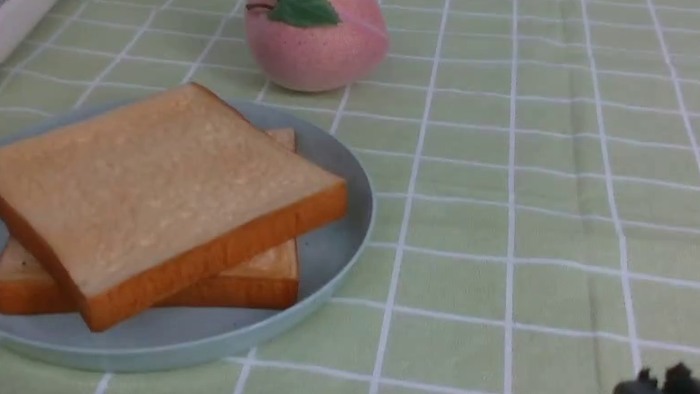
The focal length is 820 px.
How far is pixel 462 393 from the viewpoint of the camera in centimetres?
28.9

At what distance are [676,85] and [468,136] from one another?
14.2 cm

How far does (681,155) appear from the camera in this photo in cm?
42.7

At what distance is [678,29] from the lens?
22.00 inches

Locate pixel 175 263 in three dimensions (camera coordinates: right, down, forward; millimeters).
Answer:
(-63, 24, 294)

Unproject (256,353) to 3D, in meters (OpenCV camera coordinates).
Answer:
(-0.035, 0.059, 0.303)

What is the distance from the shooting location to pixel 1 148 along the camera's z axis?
0.354 metres

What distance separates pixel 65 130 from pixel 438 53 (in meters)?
0.248

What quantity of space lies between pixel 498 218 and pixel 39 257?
7.81 inches

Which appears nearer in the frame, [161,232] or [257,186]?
[161,232]

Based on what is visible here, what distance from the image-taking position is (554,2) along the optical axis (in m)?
0.595

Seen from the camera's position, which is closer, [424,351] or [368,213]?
[424,351]

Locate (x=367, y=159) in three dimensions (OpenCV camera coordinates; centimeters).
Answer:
(0.9, -1.9, 41.7)

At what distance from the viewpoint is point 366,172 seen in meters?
0.369

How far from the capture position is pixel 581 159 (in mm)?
421

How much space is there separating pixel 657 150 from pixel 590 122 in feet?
0.130

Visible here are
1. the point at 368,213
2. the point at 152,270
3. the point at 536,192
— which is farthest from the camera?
the point at 536,192

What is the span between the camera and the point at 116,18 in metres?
0.556

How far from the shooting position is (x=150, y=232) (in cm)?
30.7

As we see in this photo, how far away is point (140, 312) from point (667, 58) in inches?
14.65

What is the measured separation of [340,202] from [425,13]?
0.907 feet

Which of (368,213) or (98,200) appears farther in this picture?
(368,213)

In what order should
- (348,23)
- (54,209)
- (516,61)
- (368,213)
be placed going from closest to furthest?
1. (54,209)
2. (368,213)
3. (348,23)
4. (516,61)
